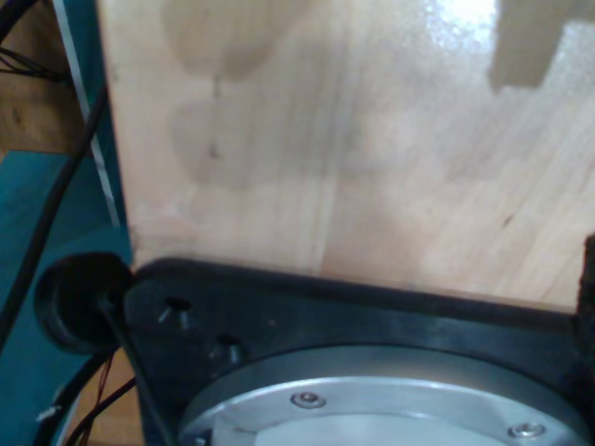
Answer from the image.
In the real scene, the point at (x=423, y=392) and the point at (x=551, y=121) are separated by 6.7 centimetres, point to point.
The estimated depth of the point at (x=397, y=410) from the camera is 14.1 centimetres.
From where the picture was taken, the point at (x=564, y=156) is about 10.9 centimetres away.
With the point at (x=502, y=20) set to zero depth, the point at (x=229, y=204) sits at 3.1 centimetres.
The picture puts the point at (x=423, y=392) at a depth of 13.6 centimetres.
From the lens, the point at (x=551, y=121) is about 10.5 centimetres away.
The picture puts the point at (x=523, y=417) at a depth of 14.3 centimetres.
